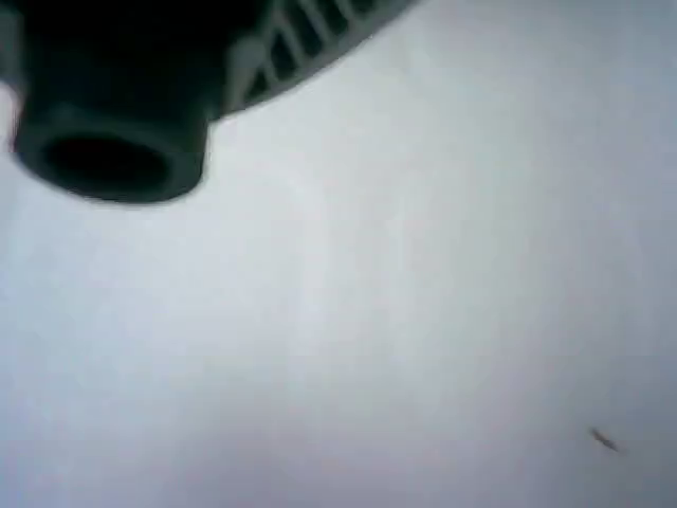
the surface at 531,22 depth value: 18 centimeters
